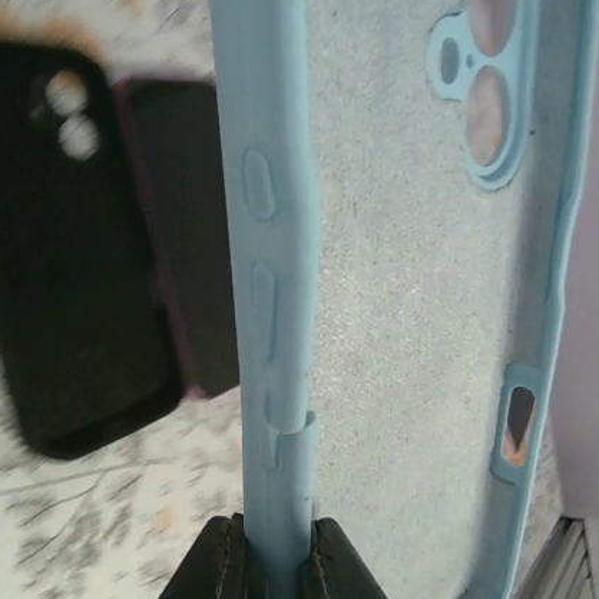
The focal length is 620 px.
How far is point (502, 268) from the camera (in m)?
0.13
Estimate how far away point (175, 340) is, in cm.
27.3
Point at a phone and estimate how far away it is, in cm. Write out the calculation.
Position in the image: (17, 98)
Edge pixels: (3, 42), (115, 439)
Size in the image = √((115 − 3)² + (439 − 42)²) = 412 px
Actual size ≈ 15.2 cm
Depth = focal length × actual size / size in the image = 620 × 15.2 / 412 = 22.9 cm
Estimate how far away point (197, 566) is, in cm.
7.3
